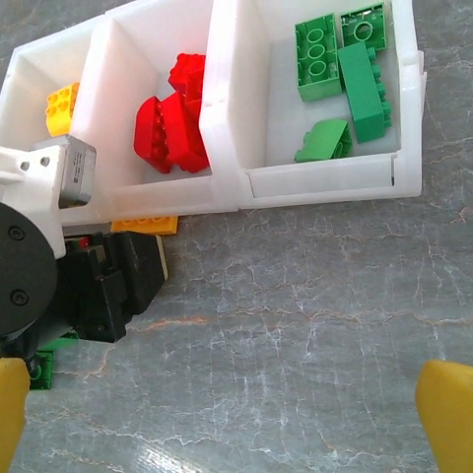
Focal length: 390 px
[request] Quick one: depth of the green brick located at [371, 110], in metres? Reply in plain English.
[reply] The green brick located at [371, 110] sits 0.255 m from the camera.
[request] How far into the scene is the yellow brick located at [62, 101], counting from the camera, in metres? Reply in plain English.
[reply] In this image, the depth of the yellow brick located at [62, 101] is roughly 0.392 m.
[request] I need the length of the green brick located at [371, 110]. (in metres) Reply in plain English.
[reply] The estimated length of the green brick located at [371, 110] is 0.070 m.
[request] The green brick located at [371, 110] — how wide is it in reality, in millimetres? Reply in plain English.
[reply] The green brick located at [371, 110] measures 25 mm across.
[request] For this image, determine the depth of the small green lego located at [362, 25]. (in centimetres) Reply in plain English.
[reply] From the viewpoint of this photo, the small green lego located at [362, 25] is 28.8 cm away.
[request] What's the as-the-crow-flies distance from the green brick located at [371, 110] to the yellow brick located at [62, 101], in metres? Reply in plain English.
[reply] The real-world distance between the green brick located at [371, 110] and the yellow brick located at [62, 101] is approximately 0.301 m.
